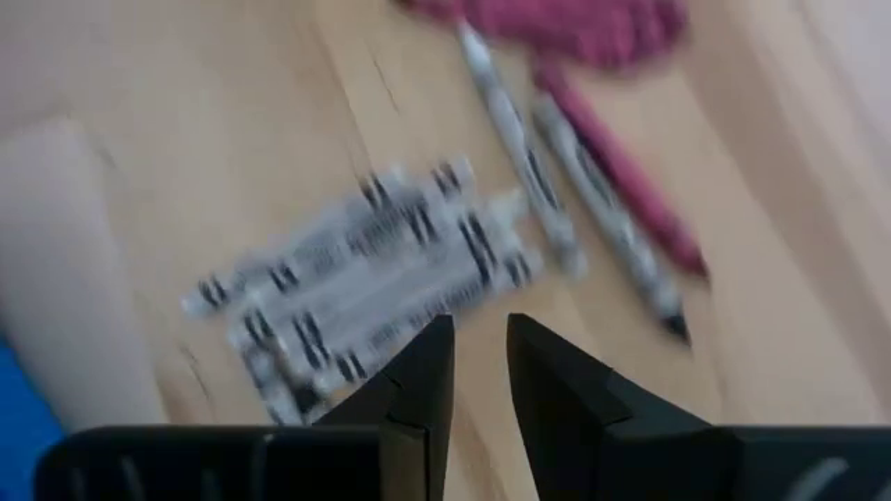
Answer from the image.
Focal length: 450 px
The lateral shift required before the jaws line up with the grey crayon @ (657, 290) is 6 centimeters right.
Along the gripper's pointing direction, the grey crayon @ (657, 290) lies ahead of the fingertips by 4 centimeters.
